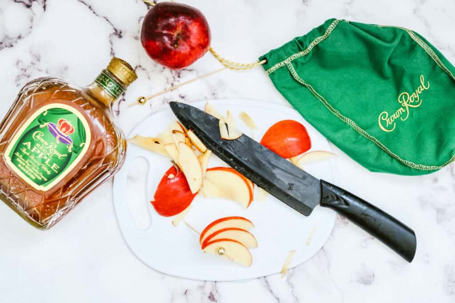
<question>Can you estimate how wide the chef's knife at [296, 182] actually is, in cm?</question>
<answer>4.0 centimetres</answer>
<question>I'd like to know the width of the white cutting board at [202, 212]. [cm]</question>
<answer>24.7 centimetres</answer>
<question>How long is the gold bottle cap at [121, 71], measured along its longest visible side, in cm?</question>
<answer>3.1 centimetres</answer>
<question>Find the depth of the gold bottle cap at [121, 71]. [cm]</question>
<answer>57.7 centimetres</answer>
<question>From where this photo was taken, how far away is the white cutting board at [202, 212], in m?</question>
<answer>0.667 metres</answer>
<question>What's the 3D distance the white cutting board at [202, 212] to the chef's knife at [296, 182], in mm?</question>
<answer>110 millimetres</answer>
